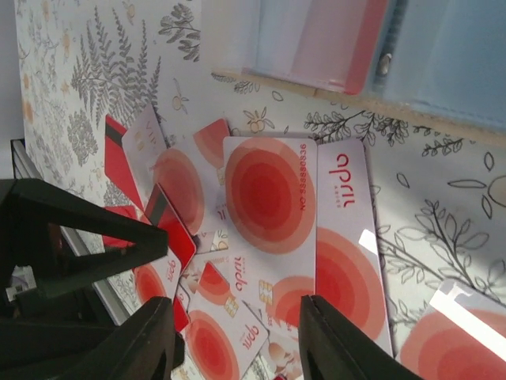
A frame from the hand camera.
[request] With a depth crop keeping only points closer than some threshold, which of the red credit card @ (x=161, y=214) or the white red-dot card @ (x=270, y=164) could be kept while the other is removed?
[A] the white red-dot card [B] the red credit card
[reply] A
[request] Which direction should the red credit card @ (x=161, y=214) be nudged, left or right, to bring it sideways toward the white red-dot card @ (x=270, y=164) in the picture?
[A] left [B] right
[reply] B
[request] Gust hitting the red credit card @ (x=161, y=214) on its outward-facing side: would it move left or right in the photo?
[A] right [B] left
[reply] A
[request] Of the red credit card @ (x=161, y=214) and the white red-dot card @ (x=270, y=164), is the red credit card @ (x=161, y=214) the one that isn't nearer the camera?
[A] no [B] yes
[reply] B
